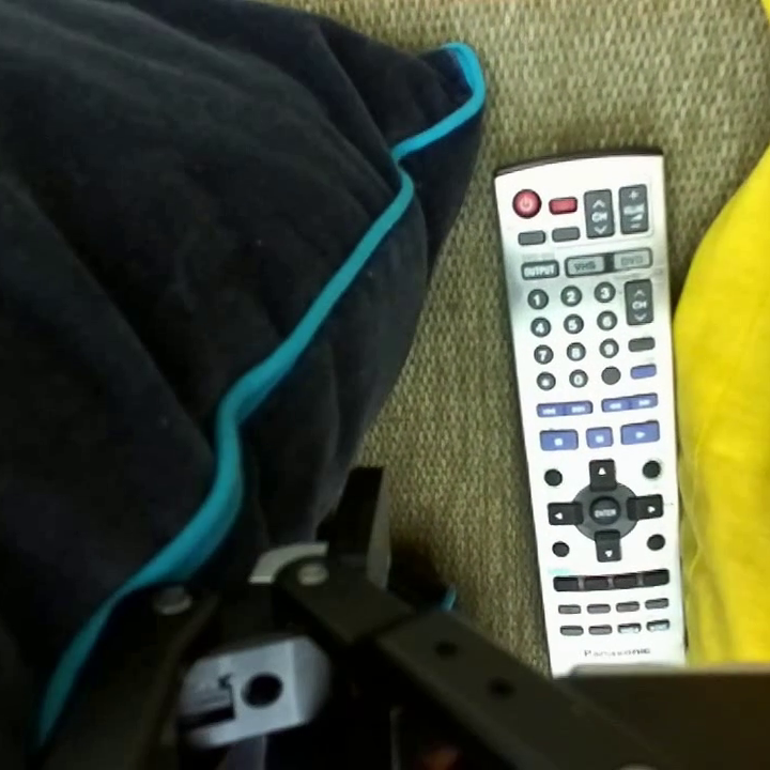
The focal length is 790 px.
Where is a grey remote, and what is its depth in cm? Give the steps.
Location: (580, 204)
Edge pixels: (521, 420), (674, 406)
Apparent span = √((674 − 521)² + (420 − 406)²) = 154 px
Real span ≈ 4.9 cm
Depth = focal length × real span ÷ apparent span = 790 × 4.9 ÷ 154 = 25.1 cm
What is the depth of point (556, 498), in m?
0.264
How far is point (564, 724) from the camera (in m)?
0.076
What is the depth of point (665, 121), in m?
0.234
